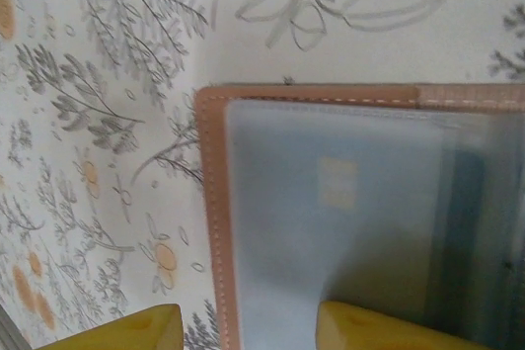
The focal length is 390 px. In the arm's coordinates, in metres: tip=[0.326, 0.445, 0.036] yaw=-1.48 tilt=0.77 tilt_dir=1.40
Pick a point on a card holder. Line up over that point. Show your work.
Card holder: at (335, 202)
Going straight down, the gripper lands at: (295, 290)
Error right in the picture ≈ 0.011 m
Error up in the picture ≈ 0.028 m
Picture right, in the arm's axes = (cos(yaw), sin(yaw)) = (cos(-1.48), sin(-1.48)) = (0.091, -0.996)
Picture up, in the arm's axes = (-sin(yaw), cos(yaw)) = (0.996, 0.091)
Move = error right × picture right + error up × picture up = 0.011 × (0.091, -0.996) + 0.028 × (0.996, 0.091) = (0.029, -0.008) m
New position = tip + move = (0.326, 0.445) + (0.029, -0.008) = (0.355, 0.437) m
Length of the move = √(0.029² + (-0.008)²) = 0.030 m
Lined up before moving (within 0.02 m)? 0.030 ≥ 0.02, so no
